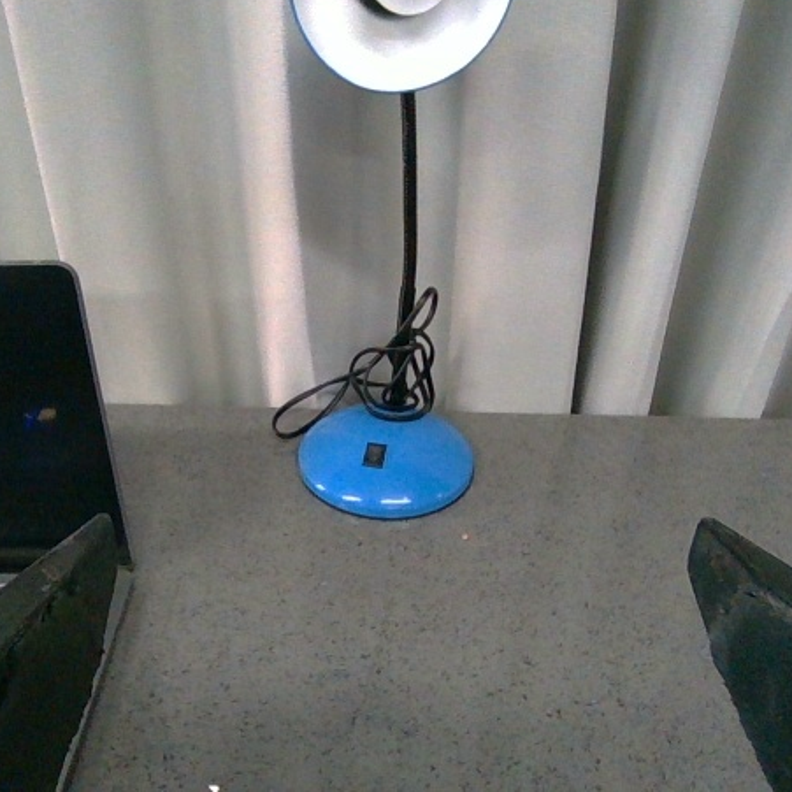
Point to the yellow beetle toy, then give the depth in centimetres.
I can't spot any yellow beetle toy.
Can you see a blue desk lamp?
Yes.
